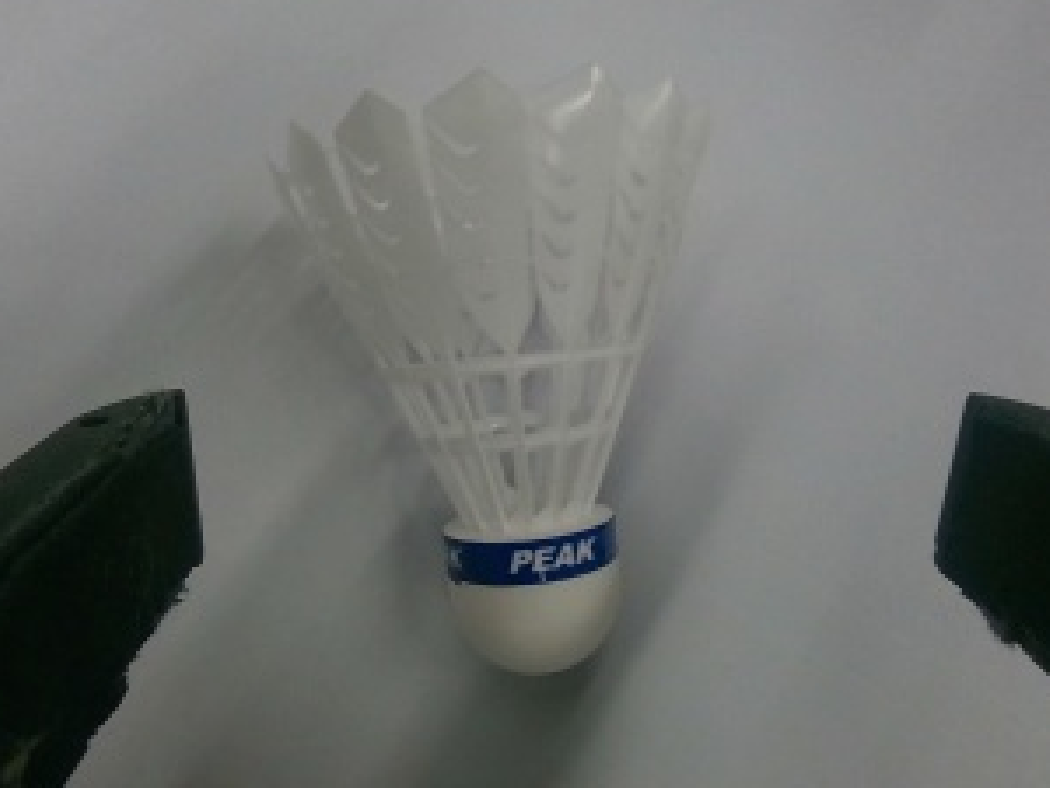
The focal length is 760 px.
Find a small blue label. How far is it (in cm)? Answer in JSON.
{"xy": [547, 558], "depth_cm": 10.4}
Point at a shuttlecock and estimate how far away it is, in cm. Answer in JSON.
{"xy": [491, 222], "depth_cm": 9.2}
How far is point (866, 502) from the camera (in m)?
0.145
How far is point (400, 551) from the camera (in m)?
0.128
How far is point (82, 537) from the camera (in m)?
0.065
